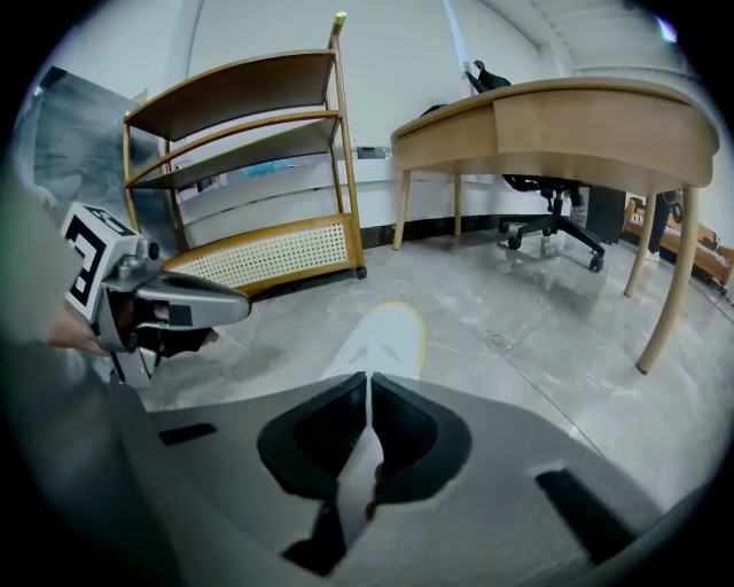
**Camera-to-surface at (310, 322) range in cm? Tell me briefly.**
About 36.4 centimetres from the camera.

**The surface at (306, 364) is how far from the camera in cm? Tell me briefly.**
It's 26.4 centimetres away.

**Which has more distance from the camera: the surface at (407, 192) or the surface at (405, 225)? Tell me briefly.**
Probably the surface at (405, 225).

